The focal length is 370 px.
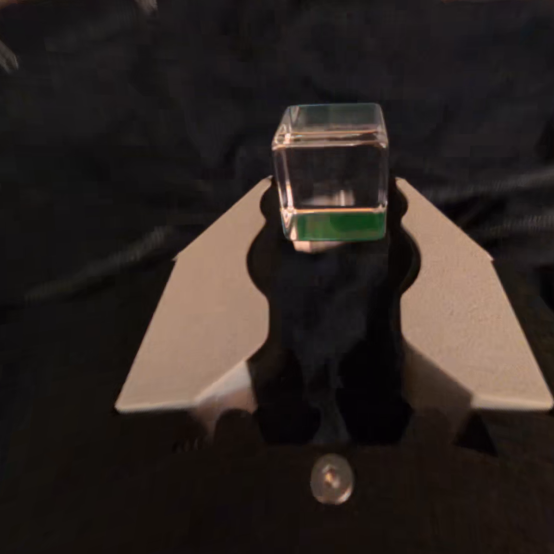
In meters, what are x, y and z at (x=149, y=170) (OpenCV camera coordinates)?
(-0.086, -0.077, 0.270)

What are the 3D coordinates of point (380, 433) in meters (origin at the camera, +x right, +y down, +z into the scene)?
(0.081, 0.116, 0.293)

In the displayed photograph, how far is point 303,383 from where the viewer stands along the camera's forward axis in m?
0.297

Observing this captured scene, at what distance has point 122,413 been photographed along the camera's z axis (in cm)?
7.0

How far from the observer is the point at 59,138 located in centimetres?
27.2

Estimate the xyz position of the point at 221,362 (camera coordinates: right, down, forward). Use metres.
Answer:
(-0.009, 0.015, 0.075)

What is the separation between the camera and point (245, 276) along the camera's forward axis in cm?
9.2

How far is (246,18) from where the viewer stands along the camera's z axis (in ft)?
0.839

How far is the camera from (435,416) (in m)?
0.060

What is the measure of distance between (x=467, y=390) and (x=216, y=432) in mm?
42

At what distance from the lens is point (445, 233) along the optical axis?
0.313ft

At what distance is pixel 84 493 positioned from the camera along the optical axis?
62 mm

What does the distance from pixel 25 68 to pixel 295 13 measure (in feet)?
0.621

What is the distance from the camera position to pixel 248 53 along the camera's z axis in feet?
0.841
